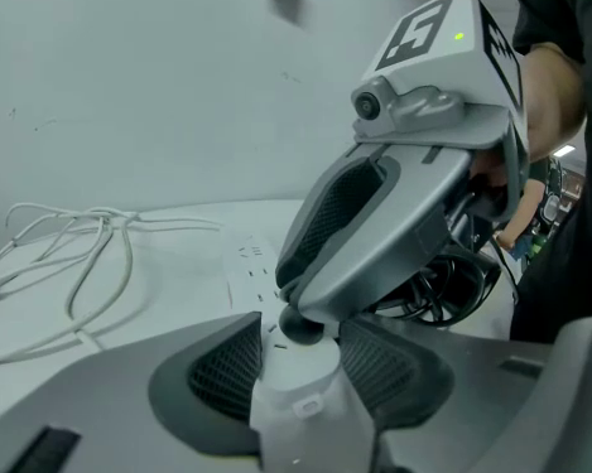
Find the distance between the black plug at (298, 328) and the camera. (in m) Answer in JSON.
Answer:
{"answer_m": 0.103}
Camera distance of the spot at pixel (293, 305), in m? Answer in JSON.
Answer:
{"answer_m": 0.109}
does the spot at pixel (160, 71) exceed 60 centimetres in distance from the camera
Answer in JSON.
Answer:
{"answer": false}
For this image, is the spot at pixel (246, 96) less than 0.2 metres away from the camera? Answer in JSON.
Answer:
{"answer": false}
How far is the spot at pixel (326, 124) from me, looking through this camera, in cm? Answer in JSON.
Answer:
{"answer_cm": 51.2}
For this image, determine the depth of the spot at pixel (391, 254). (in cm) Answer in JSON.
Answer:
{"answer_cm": 9.0}
